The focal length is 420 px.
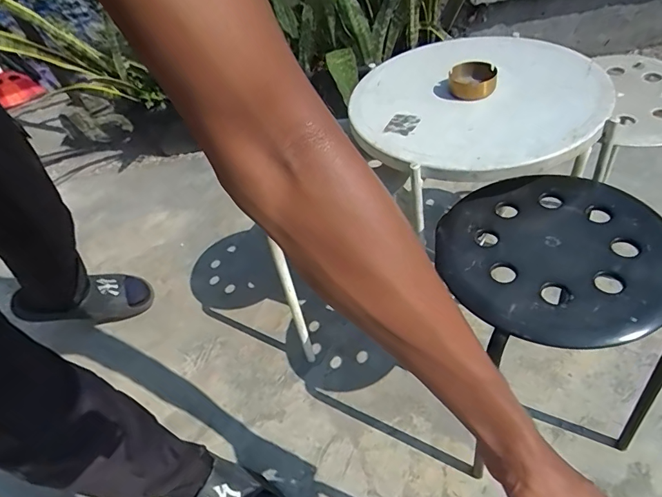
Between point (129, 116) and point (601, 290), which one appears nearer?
point (601, 290)

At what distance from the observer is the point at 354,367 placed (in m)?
0.958

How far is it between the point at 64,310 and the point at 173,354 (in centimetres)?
27.3

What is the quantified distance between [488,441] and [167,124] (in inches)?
65.53

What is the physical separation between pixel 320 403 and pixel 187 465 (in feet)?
0.914

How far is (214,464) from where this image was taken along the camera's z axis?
807 millimetres

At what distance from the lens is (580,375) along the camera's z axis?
2.693 ft

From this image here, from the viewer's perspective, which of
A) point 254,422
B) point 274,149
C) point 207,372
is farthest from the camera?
point 207,372

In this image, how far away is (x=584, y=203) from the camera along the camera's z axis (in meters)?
0.567

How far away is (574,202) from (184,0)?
22.40 inches

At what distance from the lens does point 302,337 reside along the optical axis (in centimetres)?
90.5

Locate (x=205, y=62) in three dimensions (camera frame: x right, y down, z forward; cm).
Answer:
(-5.4, -8.2, 19.1)

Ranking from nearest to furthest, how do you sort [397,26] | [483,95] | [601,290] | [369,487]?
1. [601,290]
2. [483,95]
3. [369,487]
4. [397,26]

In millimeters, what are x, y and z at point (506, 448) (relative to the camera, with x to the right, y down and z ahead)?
(117, 133, 269)

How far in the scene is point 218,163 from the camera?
23.9 cm

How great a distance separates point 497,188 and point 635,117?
29.1 centimetres

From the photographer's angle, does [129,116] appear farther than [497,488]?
Yes

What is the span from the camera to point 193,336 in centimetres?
111.9

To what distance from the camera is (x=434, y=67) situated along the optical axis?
76.1 centimetres

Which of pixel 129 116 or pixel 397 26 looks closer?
pixel 397 26

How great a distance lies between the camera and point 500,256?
0.540m

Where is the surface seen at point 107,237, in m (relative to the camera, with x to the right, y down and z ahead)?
(-0.737, -0.037, 1.475)

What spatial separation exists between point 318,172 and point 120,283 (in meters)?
1.080
